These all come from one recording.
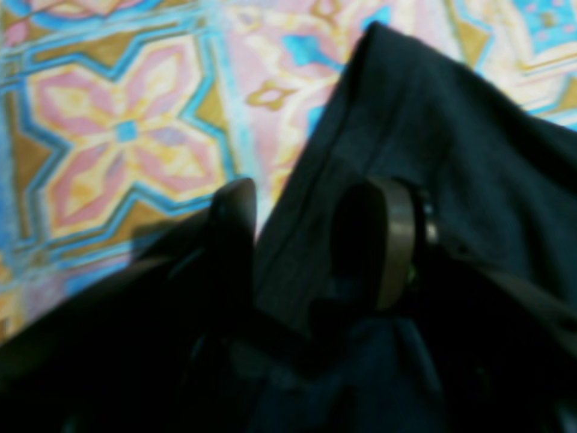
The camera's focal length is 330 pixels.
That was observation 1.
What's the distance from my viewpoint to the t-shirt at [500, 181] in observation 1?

11.6 centimeters

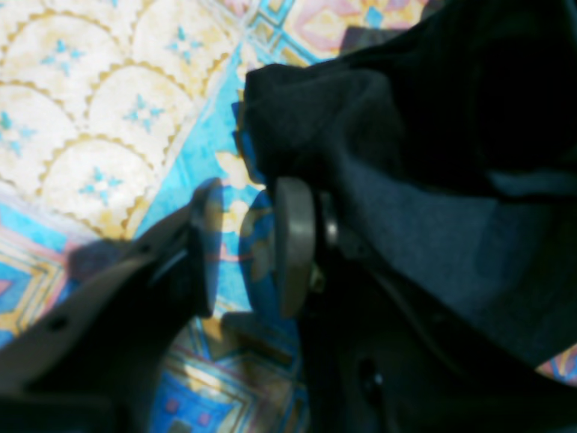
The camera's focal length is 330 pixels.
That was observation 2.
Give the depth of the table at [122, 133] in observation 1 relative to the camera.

13.1 centimeters

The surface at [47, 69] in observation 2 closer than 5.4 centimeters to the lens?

no

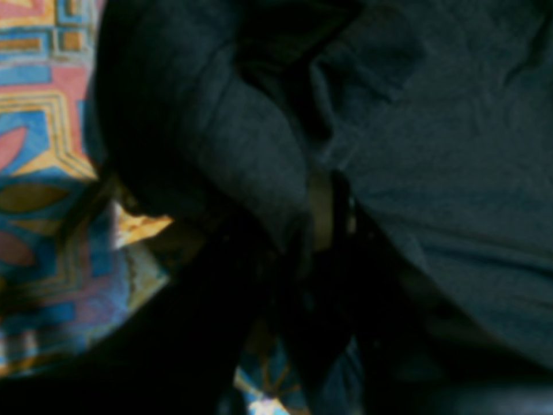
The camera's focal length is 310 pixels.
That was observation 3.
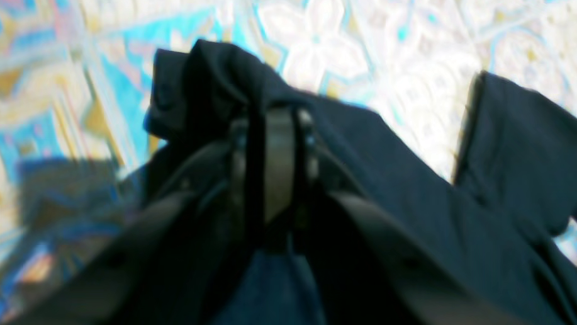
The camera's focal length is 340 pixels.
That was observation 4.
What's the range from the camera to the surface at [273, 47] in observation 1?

13.3 centimeters

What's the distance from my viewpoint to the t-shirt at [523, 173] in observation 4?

25.2 centimeters

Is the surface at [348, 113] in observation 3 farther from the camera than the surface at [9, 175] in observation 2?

yes

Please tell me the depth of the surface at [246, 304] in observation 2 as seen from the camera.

12.0 centimeters

